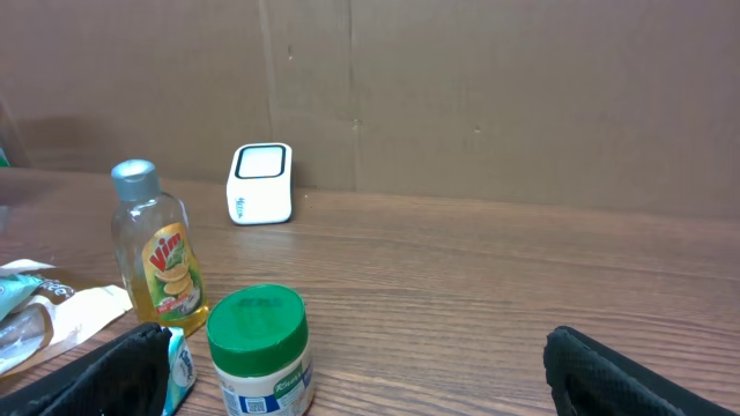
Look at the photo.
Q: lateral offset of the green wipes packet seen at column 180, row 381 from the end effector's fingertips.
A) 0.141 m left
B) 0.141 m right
A
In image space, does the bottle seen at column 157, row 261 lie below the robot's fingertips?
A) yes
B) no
B
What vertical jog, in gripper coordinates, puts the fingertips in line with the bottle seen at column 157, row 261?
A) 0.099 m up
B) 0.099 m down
B
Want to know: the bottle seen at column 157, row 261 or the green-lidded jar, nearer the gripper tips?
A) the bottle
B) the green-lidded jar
B
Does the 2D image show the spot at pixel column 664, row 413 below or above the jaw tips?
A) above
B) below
B
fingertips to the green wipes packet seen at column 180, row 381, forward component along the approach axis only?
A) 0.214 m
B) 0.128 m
B
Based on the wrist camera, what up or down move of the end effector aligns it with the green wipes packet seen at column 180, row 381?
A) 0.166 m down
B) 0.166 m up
A
